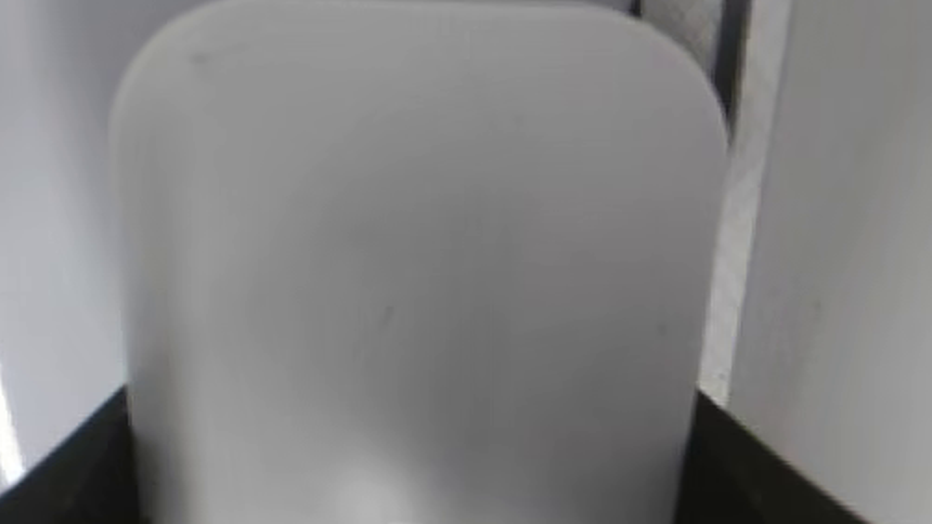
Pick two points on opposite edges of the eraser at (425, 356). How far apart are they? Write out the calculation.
Actual span ≈ 6.0 cm
Endpoints: (129, 356), (699, 356)
Span in pixels = 699 − 129 = 570 px
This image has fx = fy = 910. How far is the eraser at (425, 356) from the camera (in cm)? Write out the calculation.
Depth = focal length × actual span / span in pixels = 910 × 6.0 / 570 = 9.6 cm
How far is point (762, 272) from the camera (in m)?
0.134
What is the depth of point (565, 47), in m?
0.085
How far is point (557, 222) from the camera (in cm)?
9.0
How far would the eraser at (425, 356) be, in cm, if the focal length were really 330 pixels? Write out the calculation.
Depth = focal length × actual span / span in pixels = 330 × 6.0 / 570 = 3.5 cm
